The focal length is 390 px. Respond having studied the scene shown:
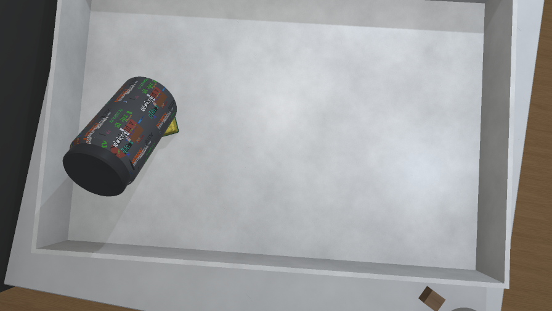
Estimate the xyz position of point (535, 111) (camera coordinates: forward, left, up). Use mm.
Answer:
(1504, -1007, 169)

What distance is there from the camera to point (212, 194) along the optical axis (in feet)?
1.848

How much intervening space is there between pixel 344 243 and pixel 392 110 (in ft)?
0.674

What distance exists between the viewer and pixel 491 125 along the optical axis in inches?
20.90

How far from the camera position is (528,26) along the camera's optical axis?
0.571 metres

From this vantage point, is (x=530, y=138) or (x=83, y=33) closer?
(x=83, y=33)

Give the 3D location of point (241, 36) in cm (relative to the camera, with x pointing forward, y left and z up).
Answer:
(57.7, 5.2, 17.8)

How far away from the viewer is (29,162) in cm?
57.4

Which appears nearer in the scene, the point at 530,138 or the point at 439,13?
the point at 439,13

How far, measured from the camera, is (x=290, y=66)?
573 millimetres

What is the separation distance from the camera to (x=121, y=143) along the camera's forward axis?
16.41 inches

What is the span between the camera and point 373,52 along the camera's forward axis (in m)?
0.571

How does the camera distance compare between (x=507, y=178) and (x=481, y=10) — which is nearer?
(x=507, y=178)

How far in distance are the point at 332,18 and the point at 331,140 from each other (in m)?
0.183

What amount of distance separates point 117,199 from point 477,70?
1.831 ft

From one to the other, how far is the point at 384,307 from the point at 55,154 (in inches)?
19.77

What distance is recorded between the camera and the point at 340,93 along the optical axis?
1.865ft
